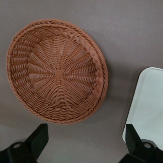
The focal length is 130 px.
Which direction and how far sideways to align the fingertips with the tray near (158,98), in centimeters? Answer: 19.1 cm to the right, roughly.
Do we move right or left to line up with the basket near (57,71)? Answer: I'd say left.
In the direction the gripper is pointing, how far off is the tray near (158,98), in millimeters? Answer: Approximately 221 mm.
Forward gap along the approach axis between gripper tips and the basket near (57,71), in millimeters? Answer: About 248 mm.
